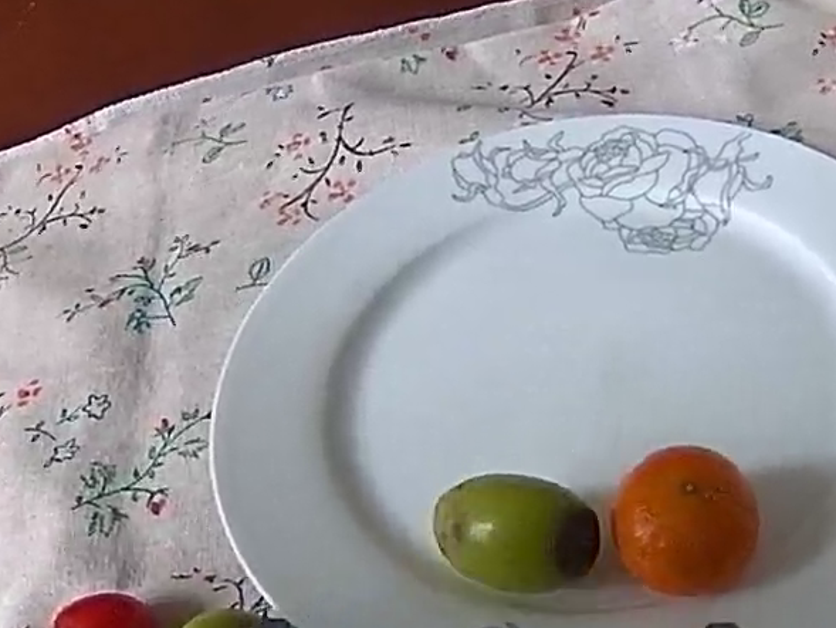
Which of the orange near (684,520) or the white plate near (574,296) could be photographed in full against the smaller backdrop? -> the orange
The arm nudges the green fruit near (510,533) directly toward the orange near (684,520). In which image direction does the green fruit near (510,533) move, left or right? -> right
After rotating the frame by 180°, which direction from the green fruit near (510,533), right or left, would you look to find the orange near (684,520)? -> left
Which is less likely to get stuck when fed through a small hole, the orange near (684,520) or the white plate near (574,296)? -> the orange
